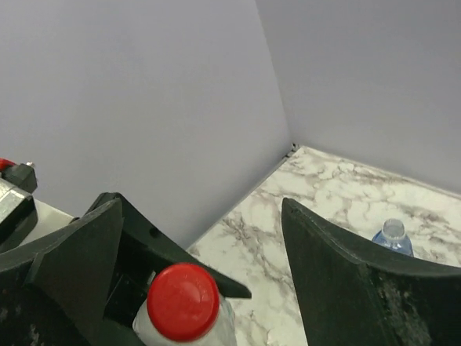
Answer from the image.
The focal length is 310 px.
distance from camera to the round red plastic screw cap (cm): 13.1
